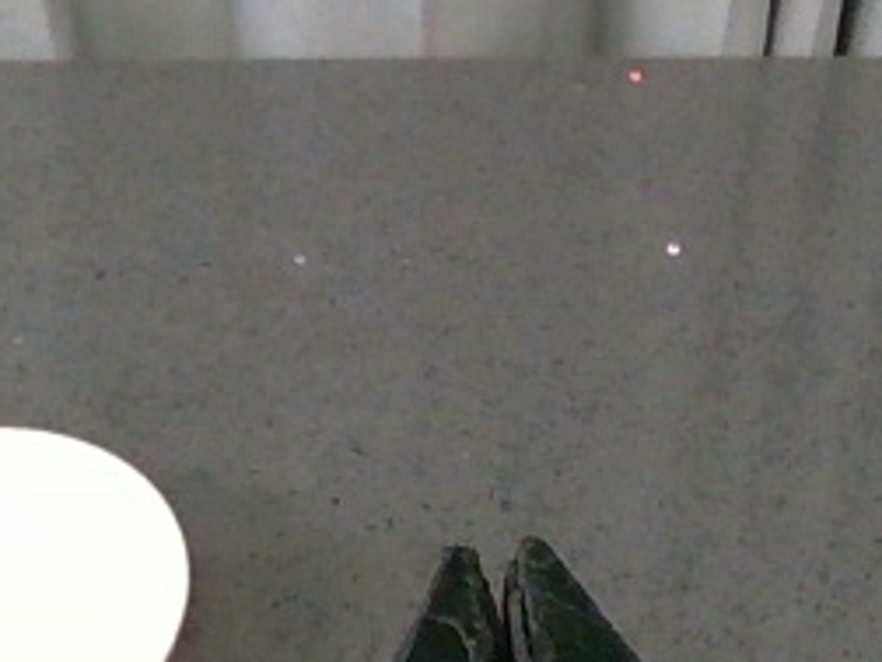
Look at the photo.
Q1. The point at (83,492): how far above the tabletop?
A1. 3.2 cm

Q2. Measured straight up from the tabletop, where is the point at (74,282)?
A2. 0.0 cm

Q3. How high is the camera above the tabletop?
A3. 29.4 cm

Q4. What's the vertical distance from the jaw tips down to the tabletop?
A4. 22.0 cm

